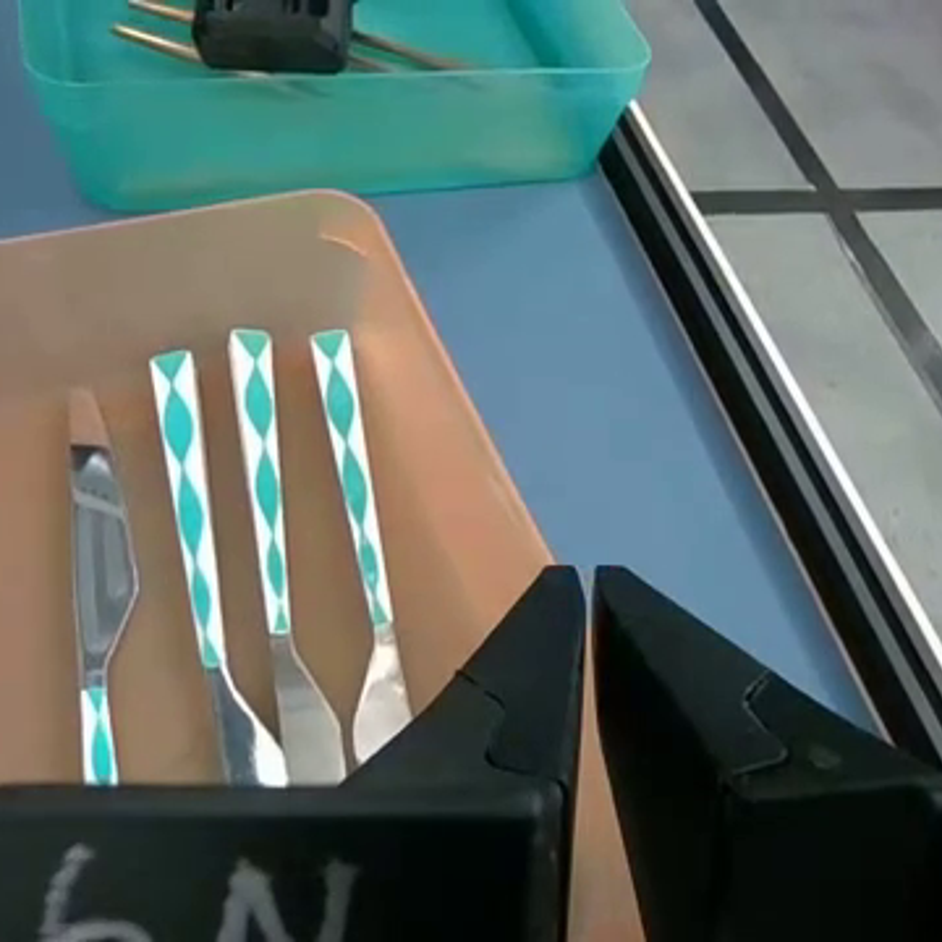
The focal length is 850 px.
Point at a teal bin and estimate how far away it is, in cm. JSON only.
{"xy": [187, 134], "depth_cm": 33.5}
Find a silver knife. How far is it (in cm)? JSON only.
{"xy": [103, 563], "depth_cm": 27.5}
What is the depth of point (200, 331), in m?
0.32
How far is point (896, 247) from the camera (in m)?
1.78
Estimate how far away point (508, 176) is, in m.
0.42
